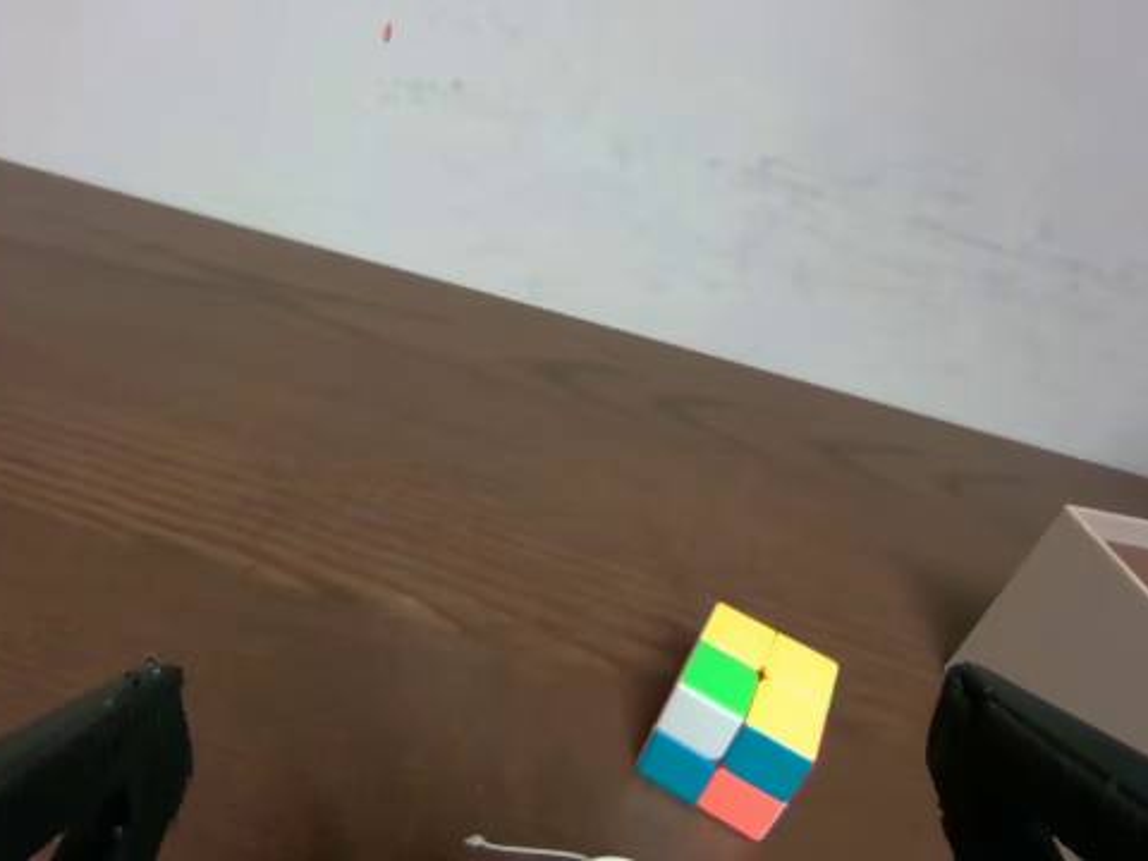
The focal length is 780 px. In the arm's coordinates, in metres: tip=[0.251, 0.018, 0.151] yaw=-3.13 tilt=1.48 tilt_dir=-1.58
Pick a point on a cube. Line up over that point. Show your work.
Cube: at (730, 749)
Going straight down, the gripper lands: below the picture
Error right in the picture ≈ 0.095 m
Error up in the picture ≈ 0.103 m
Picture right, in the arm's axes = (cos(yaw), sin(yaw)) = (cos(-3.13), sin(-3.13)) = (-1.000, -0.012)
Picture up, in the arm's axes = (-sin(yaw), cos(yaw)) = (0.012, -1.000)
Move = error right × picture right + error up × picture up = 0.095 × (-1.000, -0.012) + 0.103 × (0.012, -1.000) = (-0.094, -0.104) m
Goal = tip + move = (0.251, 0.018) + (-0.094, -0.104) = (0.157, -0.086) m
Distance to move = √((-0.094)² + (-0.104)²) = 0.140 m
Already lined up (within 0.02 m)? 0.140 ≥ 0.02, so no
